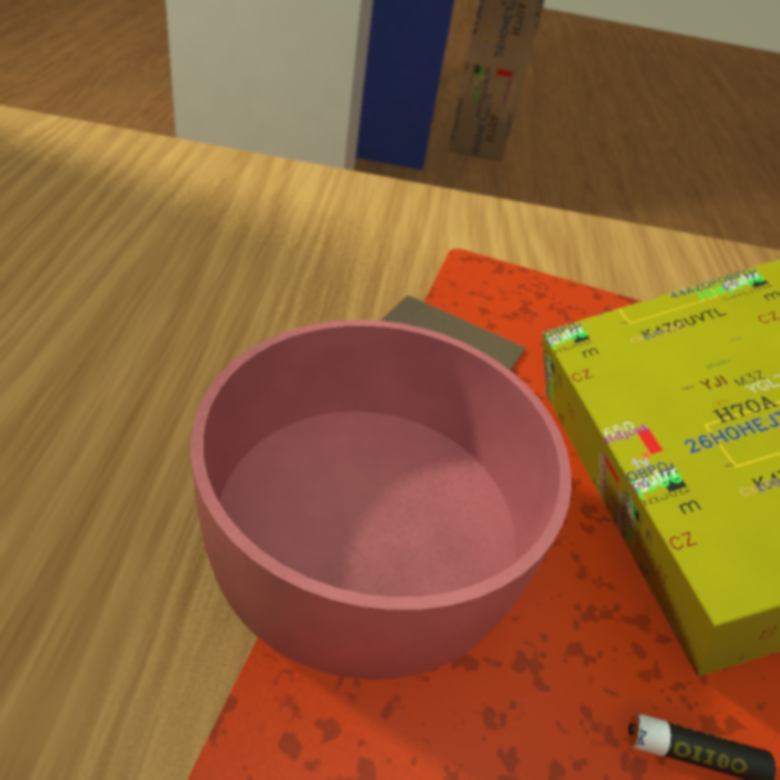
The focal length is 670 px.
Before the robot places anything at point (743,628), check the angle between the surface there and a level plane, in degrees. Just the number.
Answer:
90
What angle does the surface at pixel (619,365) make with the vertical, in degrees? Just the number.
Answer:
69
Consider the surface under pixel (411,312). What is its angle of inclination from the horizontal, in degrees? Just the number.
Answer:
0
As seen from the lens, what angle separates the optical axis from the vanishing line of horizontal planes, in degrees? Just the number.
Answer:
43
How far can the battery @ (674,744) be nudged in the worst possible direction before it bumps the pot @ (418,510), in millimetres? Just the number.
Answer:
51
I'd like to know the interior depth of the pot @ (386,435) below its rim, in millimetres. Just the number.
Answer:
48
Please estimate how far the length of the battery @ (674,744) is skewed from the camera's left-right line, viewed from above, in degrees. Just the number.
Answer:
13
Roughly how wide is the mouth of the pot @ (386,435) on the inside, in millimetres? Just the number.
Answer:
124
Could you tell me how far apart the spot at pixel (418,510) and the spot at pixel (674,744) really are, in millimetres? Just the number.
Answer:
118
